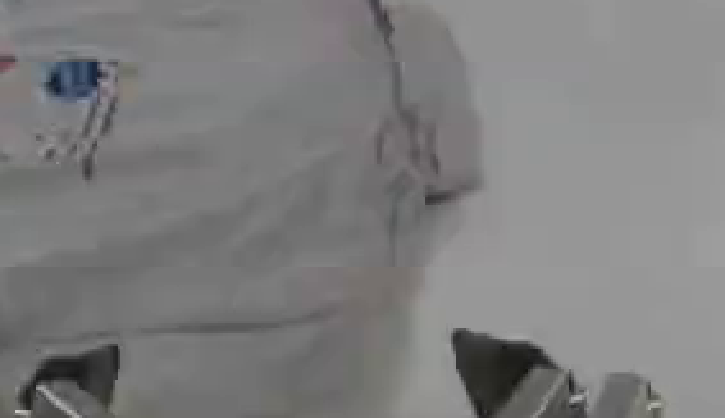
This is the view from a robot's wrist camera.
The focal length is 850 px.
- Need depth of the point at 685,309 from the camera. (Unit: cm) Tell me briefly.
- Close to 31.4 cm.
- Estimate depth: the point at 598,203. (Unit: cm) Tell me briefly.
- Depth: 36.7 cm.
- distance from camera to the point at 157,137 (cm)? Tell me briefly.
- The depth is 41.7 cm.
- Which is at a greater distance from the camera, the point at 462,280 or the point at 285,88? Tell me briefly.
- The more distant is the point at 285,88.
- Tell me the distance from the viewpoint to the point at 575,250. (Unit: cm) Tell me briefly.
- Approximately 34.1 cm.
- I want to know how far the point at 685,309 is from the point at 593,19. (Unit: cm) Tell me briefly.
- About 26.3 cm apart.
- Find the depth of the point at 593,19. (Unit: cm) Tell me briefly.
- Approximately 52.9 cm.
